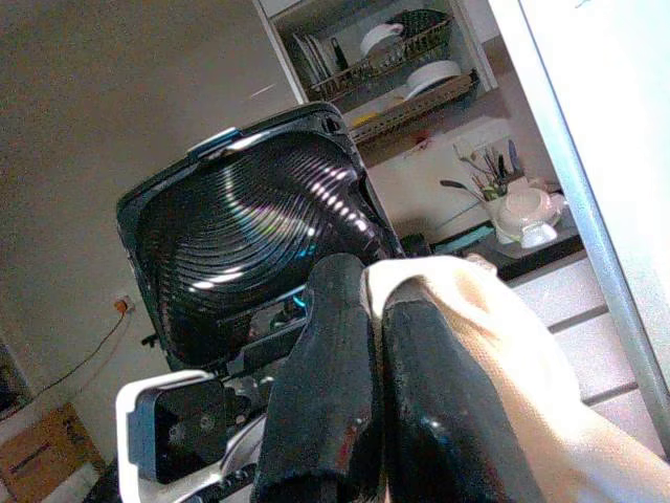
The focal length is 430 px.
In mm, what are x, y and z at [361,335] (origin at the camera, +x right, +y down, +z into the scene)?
(5, 15, 70)

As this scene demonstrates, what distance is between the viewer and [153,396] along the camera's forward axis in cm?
18.3

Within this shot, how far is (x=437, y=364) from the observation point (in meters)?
0.064

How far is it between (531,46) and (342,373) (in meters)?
0.283

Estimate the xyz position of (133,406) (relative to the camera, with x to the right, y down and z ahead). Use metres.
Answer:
(-0.087, 0.070, 0.184)

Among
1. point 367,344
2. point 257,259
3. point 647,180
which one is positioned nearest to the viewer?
point 367,344

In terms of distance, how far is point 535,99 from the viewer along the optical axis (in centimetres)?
28.0

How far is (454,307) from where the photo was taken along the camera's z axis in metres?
0.091

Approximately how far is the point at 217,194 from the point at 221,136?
11.2 cm

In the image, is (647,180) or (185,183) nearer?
(647,180)

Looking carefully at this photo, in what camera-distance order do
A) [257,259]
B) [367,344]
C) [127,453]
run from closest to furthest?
1. [367,344]
2. [127,453]
3. [257,259]

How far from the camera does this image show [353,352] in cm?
6.6

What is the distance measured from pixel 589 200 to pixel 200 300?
26.26 inches

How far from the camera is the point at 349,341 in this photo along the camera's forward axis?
0.222 feet

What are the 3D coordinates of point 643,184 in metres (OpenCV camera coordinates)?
(0.188, -0.037, 0.252)

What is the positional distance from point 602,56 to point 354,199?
53.7cm

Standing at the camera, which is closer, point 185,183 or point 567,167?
point 567,167

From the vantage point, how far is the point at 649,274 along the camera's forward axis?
0.265m

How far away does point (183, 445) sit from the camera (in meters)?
0.187

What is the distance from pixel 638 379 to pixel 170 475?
1.067 ft

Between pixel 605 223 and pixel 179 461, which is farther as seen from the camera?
pixel 605 223

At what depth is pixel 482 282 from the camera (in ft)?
0.329
